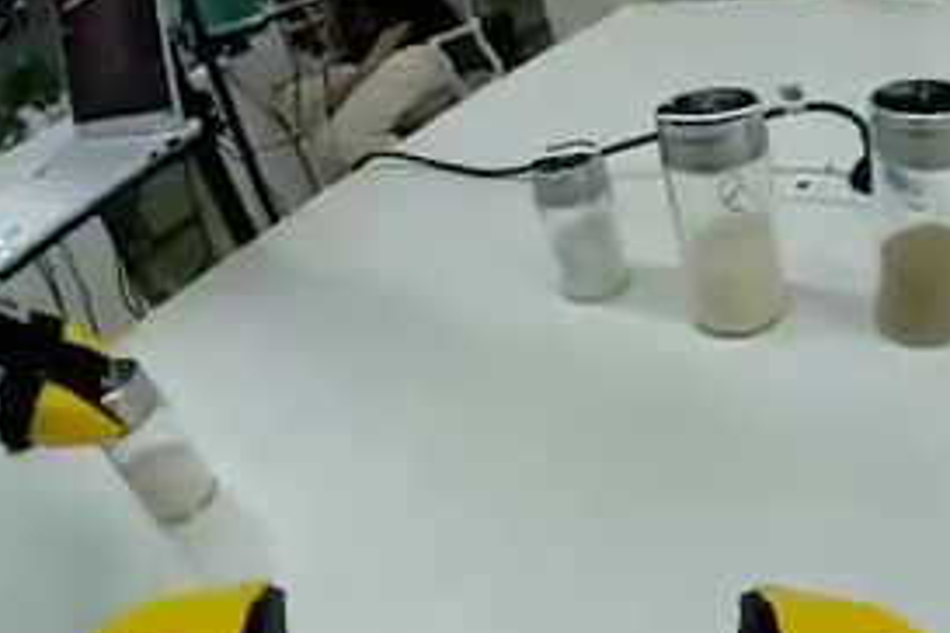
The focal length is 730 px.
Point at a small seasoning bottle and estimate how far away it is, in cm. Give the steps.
Pixel: (575, 206)
Edge pixels: (560, 143), (599, 302)
Apparent span = sqrt((599 - 560)**2 + (302 - 143)**2) = 164 px
Actual span ~ 9.8 cm
Depth = focal length * actual span / apparent span = 730 * 9.8 / 164 = 43.6 cm
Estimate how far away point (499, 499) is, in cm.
32.5
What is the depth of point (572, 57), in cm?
96.5
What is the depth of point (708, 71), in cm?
76.2
